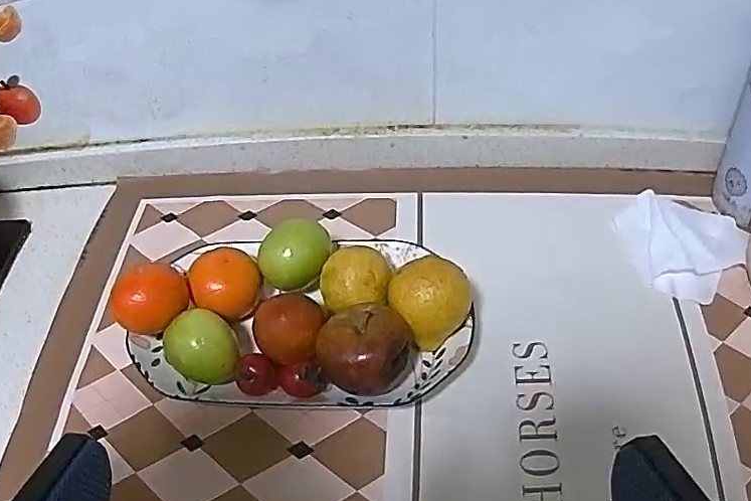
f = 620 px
- Could you check if the patterned oval plate at column 447, row 365 is to the left or right of the crumpled tissue in this image?
- Left
- Is the width of the dark red apple shorter than 5 cm? Yes or no?
- No
- If the crumpled tissue were picked up and set down at the dark red apple, which way would it have moved across the image: left or right?
- Left
- Image-space vertical direction needed to move the patterned oval plate at column 447, row 365 onto the crumpled tissue: up or down?
- Up
- Vertical direction only, in the image: which way is the dark red apple from the crumpled tissue, up or down?
- Down
